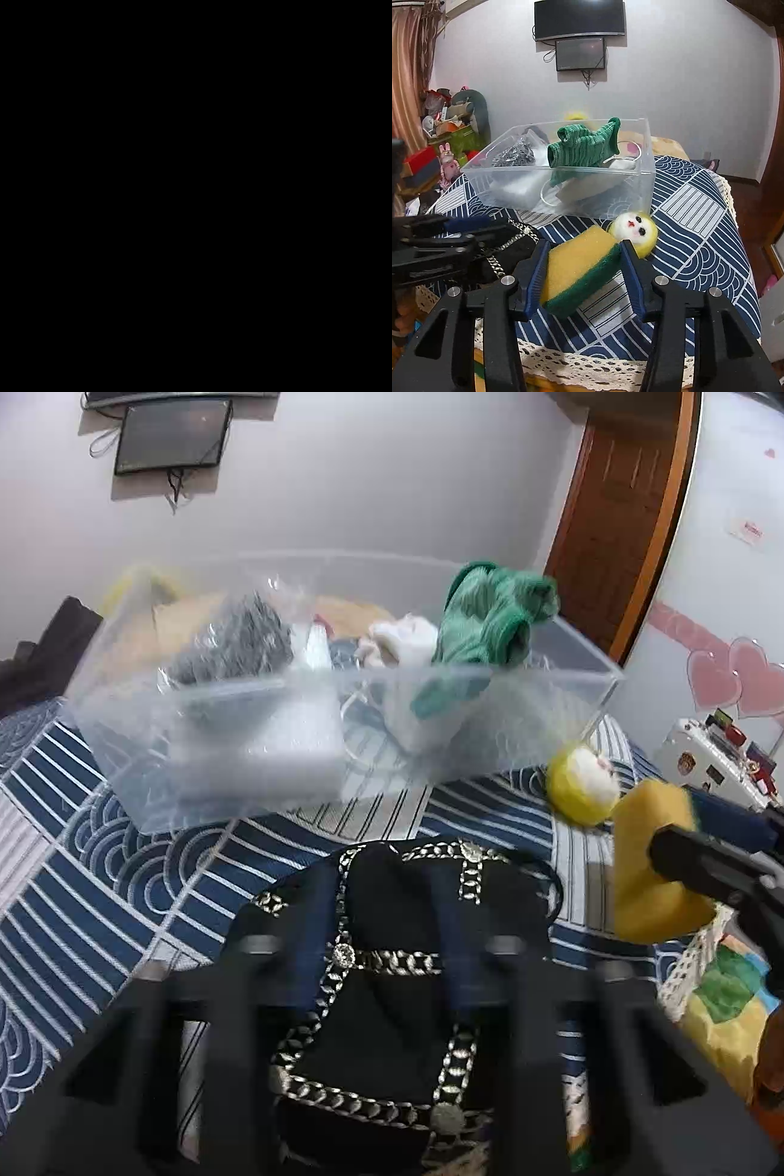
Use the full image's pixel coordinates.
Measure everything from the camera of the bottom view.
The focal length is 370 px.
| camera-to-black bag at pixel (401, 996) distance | 8 cm |
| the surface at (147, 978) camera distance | 6 cm |
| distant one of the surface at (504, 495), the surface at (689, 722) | the surface at (504, 495) |
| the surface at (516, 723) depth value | 17 cm |
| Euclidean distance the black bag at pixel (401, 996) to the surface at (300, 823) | 10 cm |
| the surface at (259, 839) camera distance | 15 cm |
